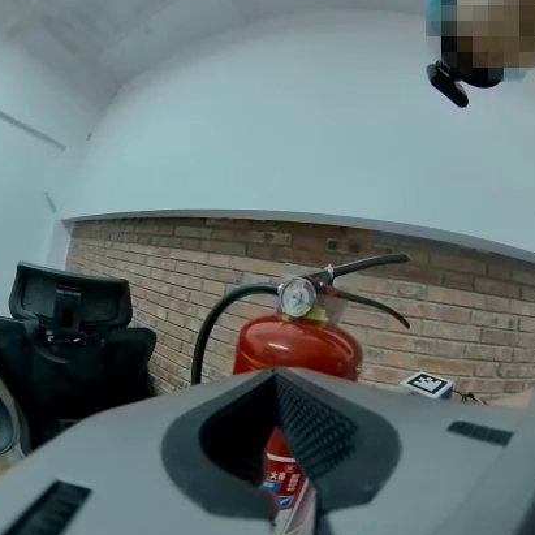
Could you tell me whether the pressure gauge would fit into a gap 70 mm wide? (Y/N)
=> Y
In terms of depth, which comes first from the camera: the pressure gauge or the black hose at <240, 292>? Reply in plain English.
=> The pressure gauge is nearer.
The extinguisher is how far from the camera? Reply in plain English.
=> Maybe 162 mm.
